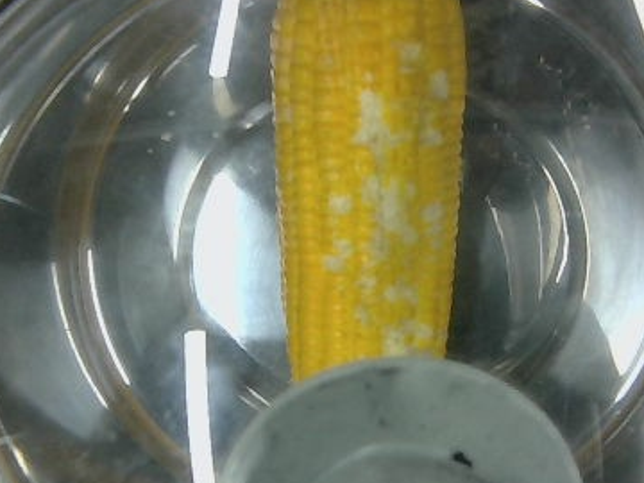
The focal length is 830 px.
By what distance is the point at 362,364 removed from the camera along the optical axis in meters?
0.150

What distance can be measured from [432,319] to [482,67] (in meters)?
0.078

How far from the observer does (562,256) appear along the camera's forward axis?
0.277 m

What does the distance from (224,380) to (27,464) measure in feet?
0.294

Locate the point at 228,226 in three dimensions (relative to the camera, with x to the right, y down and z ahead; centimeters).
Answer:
(-3.1, -0.5, 27.9)

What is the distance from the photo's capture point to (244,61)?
0.242m

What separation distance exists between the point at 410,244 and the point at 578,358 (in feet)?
0.320

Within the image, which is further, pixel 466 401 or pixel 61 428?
pixel 61 428

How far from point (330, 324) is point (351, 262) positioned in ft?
0.066

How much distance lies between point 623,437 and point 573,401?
0.064ft

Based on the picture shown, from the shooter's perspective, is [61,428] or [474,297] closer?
[61,428]

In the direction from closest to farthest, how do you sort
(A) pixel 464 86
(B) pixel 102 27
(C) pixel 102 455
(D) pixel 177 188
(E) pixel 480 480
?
(E) pixel 480 480 < (B) pixel 102 27 < (A) pixel 464 86 < (C) pixel 102 455 < (D) pixel 177 188

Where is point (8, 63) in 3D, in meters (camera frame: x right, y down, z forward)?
(-0.063, -0.036, 0.170)

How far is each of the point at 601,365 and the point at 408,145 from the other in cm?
11.9

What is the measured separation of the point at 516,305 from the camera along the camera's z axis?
0.285 m

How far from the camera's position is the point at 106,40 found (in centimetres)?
17.9

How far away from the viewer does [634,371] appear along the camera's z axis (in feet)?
0.896

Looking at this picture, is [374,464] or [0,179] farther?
[0,179]

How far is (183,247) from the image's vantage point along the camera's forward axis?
10.94 inches

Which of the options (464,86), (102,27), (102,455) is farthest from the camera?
(102,455)

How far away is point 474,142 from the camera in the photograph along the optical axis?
10.54 inches

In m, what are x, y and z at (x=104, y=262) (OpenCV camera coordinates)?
(-0.069, 0.007, 0.265)

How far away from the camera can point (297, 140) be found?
0.712 ft
